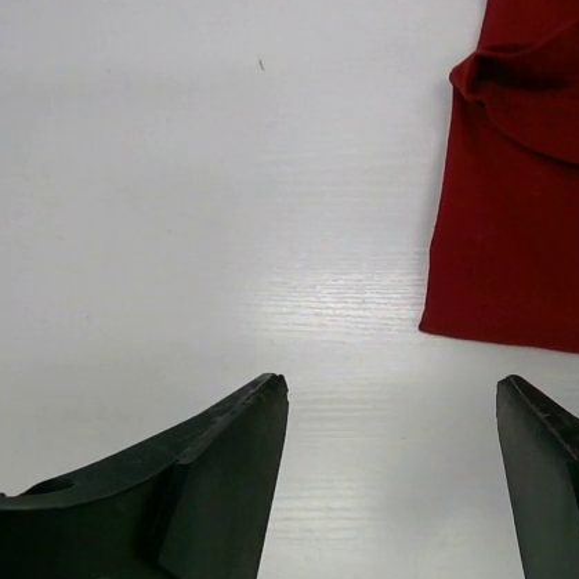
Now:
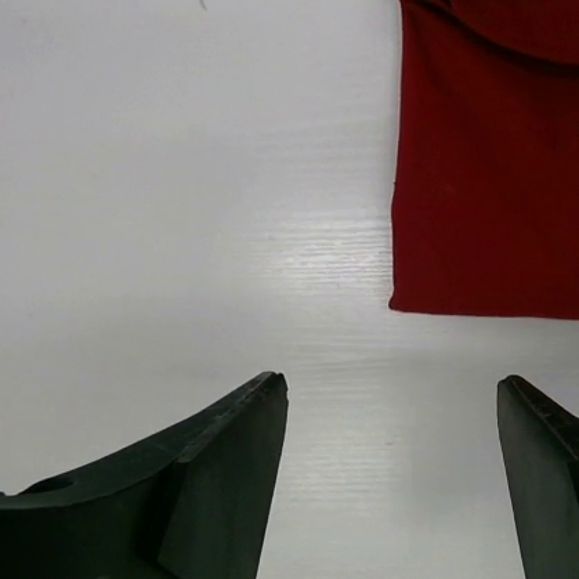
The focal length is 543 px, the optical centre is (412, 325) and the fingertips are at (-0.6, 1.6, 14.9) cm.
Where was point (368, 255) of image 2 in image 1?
[399, 289]
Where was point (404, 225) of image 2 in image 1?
[440, 263]
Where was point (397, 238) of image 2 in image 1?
[432, 272]
